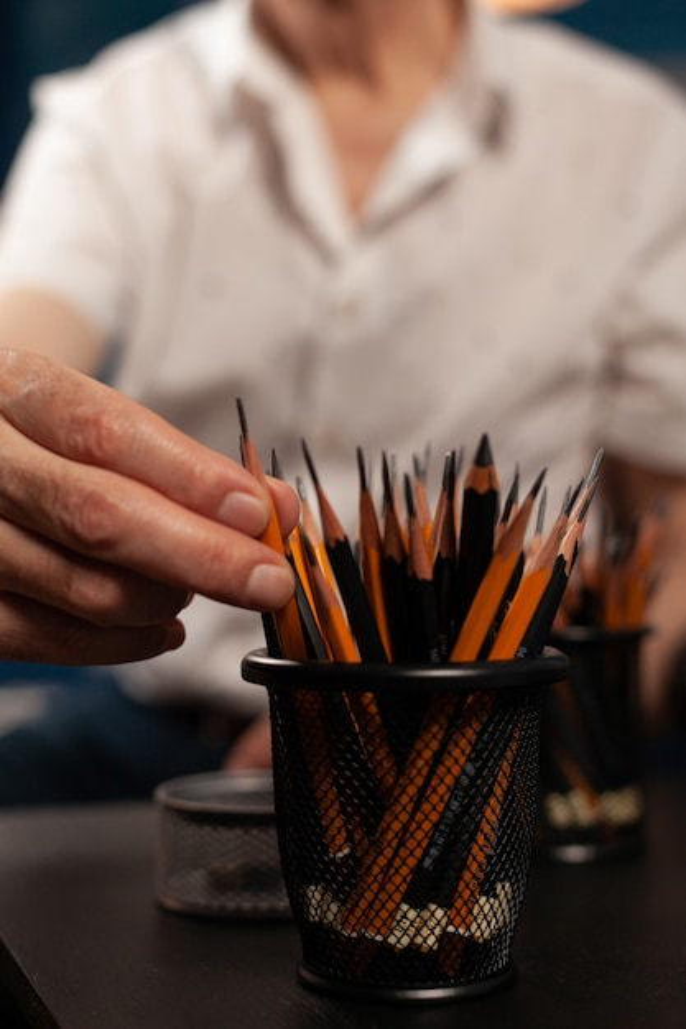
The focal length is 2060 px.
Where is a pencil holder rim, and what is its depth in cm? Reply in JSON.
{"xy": [405, 674], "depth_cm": 58.1}
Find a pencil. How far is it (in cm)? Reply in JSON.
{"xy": [273, 539], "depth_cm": 60.7}
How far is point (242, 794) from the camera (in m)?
0.787
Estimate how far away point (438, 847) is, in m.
0.592
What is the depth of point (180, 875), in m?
0.714
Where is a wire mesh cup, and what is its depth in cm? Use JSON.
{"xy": [405, 819], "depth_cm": 58.9}
